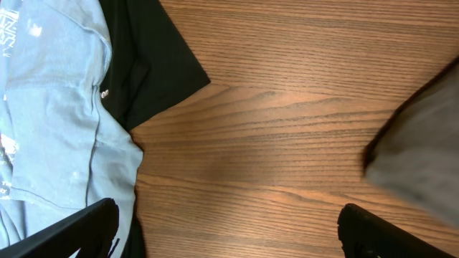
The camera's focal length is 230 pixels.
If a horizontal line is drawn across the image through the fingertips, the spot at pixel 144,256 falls below it.
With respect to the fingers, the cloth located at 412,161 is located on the right.
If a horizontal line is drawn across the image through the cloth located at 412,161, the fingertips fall below it.
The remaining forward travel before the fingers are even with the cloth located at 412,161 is 16.2 cm.
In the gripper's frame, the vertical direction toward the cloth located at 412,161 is down.
